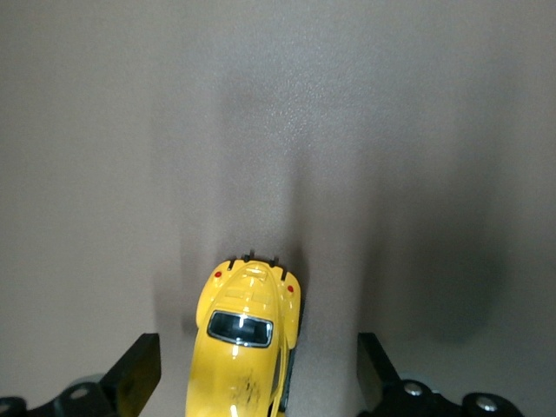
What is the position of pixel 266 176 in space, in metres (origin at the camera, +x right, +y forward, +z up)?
(-0.006, 0.149, 0.016)

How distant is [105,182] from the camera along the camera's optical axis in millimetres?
162

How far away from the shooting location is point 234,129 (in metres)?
0.148

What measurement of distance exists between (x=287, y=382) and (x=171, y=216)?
0.321 ft

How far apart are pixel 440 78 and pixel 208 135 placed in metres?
0.099

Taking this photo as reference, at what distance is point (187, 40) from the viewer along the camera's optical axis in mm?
145

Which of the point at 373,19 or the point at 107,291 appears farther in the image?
the point at 107,291

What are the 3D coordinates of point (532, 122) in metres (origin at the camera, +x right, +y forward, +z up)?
(0.097, 0.129, 0.035)

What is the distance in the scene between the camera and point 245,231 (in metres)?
0.155

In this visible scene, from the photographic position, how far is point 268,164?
0.148 m

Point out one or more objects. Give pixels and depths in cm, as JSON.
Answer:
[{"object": "car", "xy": [247, 343], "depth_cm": 13.4}]

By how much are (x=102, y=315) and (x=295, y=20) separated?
0.171 meters

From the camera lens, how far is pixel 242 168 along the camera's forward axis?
0.493ft

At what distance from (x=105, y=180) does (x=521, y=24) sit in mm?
187

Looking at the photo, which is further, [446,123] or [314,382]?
[314,382]

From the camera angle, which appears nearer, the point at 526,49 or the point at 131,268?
the point at 526,49

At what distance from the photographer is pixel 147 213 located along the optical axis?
161mm

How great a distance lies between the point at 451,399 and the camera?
0.499ft
